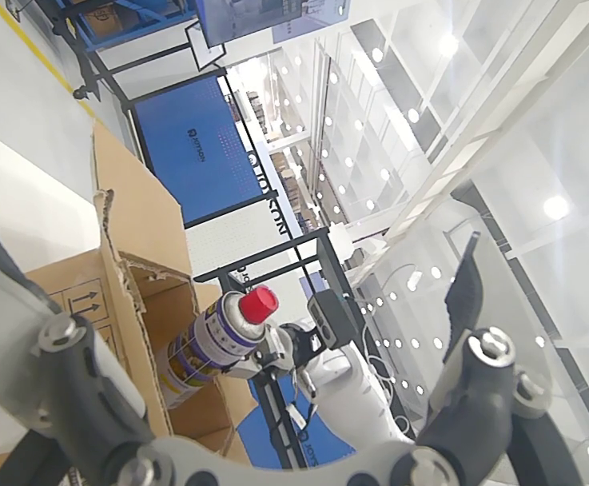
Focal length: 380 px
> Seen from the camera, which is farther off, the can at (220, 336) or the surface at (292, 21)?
Looking at the can at (220, 336) and the surface at (292, 21), the one further back is the surface at (292, 21).
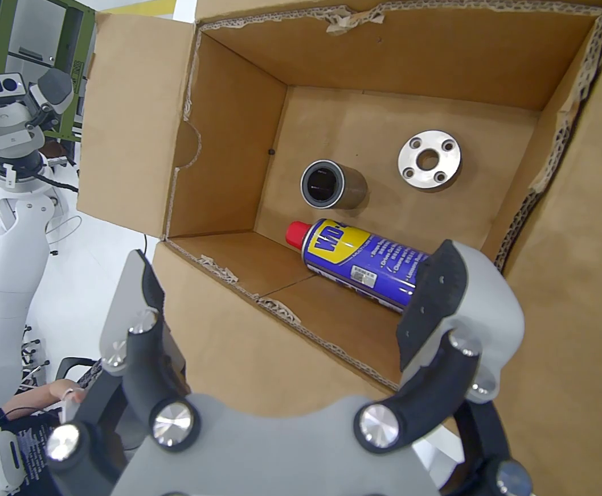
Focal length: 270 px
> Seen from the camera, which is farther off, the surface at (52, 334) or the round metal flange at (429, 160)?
Looking at the surface at (52, 334) and the round metal flange at (429, 160), the one further back is the surface at (52, 334).
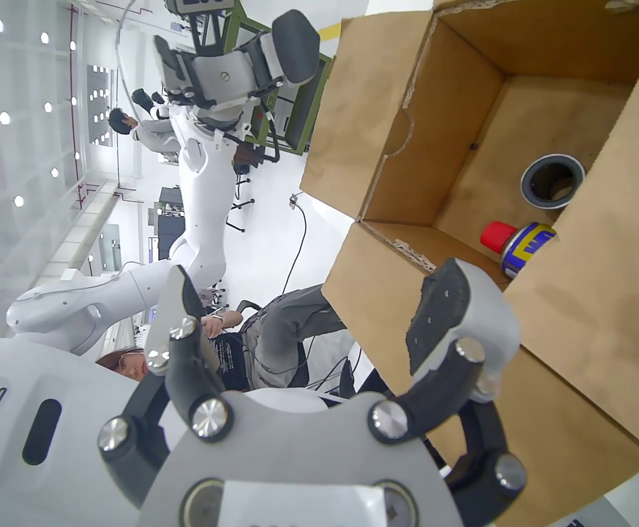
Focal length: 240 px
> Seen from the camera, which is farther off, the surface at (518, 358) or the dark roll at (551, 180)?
Looking at the surface at (518, 358) and the dark roll at (551, 180), the one further back is the dark roll at (551, 180).
